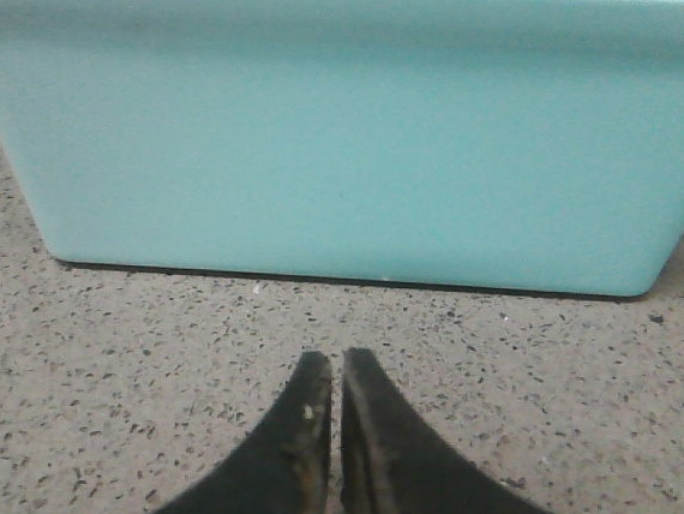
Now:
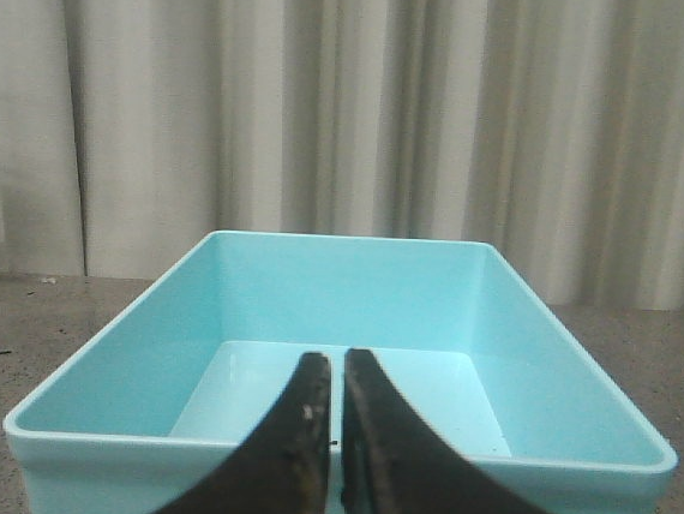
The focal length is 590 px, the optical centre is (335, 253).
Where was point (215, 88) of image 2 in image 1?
out of view
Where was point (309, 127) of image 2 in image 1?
out of view
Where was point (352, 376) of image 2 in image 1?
on the gripper
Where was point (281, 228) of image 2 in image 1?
out of view
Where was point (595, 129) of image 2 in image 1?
out of view
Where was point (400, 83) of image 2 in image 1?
out of view
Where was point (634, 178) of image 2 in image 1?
out of view
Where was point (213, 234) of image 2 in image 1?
out of view
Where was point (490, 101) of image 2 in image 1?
out of view
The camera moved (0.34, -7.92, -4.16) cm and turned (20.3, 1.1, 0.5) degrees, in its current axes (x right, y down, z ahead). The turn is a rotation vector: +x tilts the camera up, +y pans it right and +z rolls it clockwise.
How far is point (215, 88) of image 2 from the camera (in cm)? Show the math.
Same point in image 1: out of view, so can't triangulate
Depth by eye ≈ 65.2 cm
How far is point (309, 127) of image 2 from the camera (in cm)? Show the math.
Same point in image 1: out of view, so can't triangulate
Depth by eye ≈ 66.3 cm
